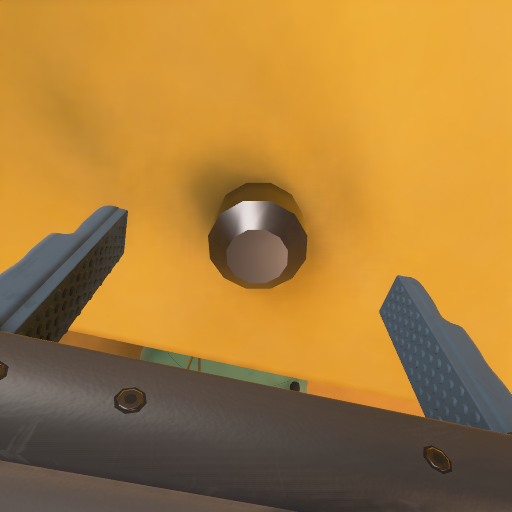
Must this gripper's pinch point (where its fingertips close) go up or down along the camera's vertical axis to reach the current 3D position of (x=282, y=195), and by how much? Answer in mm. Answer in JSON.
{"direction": "up", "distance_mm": 30}

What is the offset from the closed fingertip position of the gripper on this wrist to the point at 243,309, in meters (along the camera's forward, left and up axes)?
(0.055, 0.009, -0.027)

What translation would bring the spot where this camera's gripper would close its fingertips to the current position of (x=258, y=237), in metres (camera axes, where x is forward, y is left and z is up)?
(-0.004, 0.001, 0.011)

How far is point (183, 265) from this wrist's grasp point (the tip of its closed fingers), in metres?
0.059

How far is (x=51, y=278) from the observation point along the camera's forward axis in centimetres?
9.6

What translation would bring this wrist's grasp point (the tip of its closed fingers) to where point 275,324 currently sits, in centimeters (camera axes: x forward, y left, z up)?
(5.9, -0.9, -3.6)

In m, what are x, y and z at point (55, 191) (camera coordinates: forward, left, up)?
(0.178, 0.096, 0.031)

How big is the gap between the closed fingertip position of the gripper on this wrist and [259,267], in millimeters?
3

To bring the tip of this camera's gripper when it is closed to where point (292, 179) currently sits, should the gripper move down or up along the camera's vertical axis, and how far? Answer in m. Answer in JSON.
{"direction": "up", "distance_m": 0.039}

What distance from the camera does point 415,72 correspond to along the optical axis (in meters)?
0.149

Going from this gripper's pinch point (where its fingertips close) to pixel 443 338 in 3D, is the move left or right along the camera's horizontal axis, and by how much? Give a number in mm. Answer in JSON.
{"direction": "right", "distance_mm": 58}

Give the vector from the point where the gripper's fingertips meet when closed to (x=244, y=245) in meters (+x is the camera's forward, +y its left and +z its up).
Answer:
(-0.002, 0.007, 0.007)

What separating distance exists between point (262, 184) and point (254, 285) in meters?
0.047

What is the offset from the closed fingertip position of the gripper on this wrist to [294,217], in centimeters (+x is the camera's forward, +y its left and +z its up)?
(0.0, -1.4, 1.9)

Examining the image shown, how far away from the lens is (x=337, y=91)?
154 mm

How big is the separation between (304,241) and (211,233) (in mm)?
40

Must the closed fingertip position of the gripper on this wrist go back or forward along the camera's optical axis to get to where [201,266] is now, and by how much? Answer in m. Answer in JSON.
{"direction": "forward", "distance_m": 0.043}

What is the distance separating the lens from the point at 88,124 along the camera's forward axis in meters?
0.163

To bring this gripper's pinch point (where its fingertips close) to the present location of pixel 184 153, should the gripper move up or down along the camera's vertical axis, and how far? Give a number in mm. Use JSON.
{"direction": "up", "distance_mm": 50}

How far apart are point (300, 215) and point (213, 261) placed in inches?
1.75
